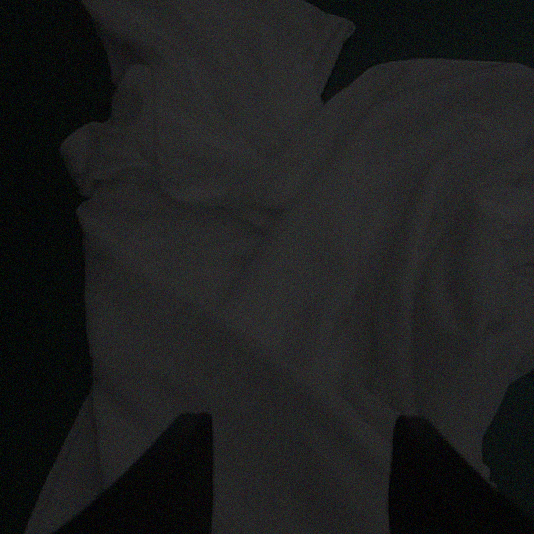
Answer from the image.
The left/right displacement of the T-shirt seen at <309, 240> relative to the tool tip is 0.5 cm right.
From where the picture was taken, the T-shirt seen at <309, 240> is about 31.9 cm away.
